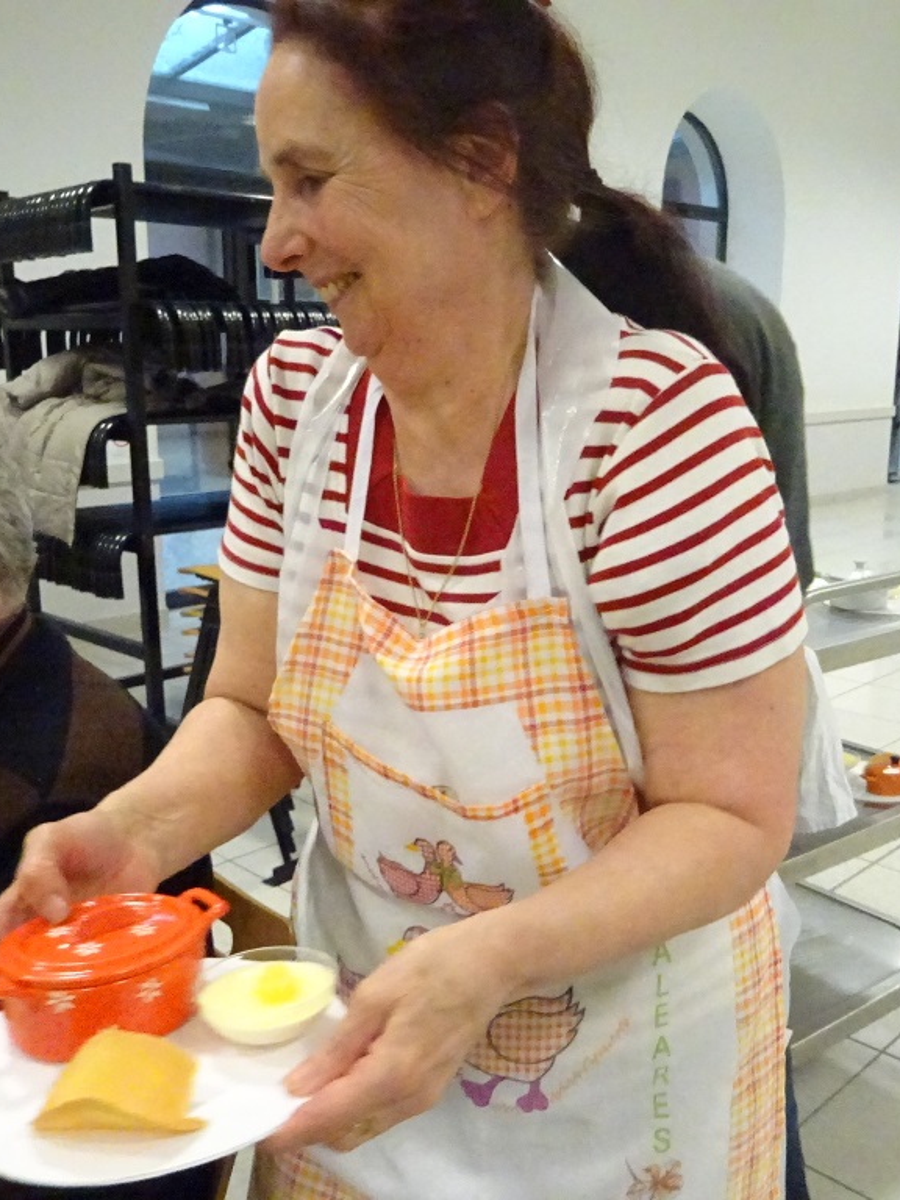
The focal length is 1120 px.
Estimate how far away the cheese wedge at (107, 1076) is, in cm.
69.7
